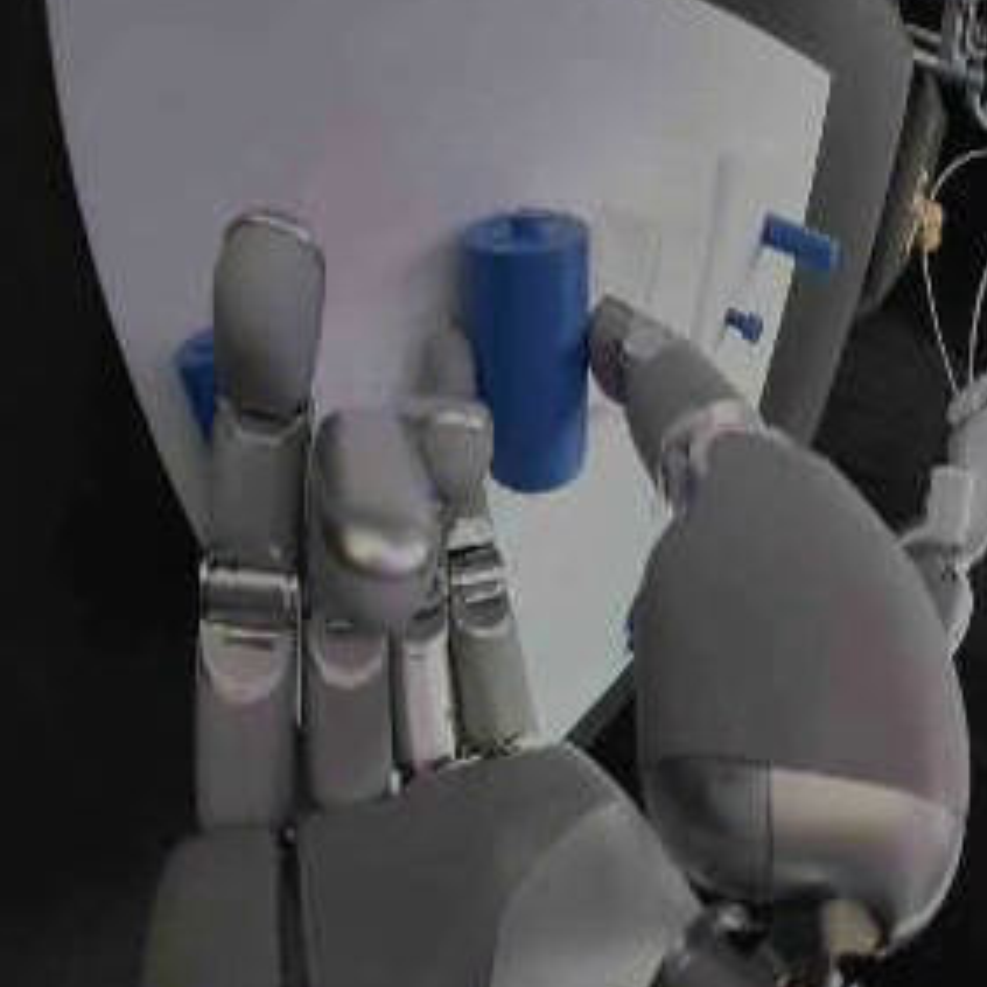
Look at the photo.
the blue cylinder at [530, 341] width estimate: 1 inch
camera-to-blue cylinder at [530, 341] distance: 4 inches
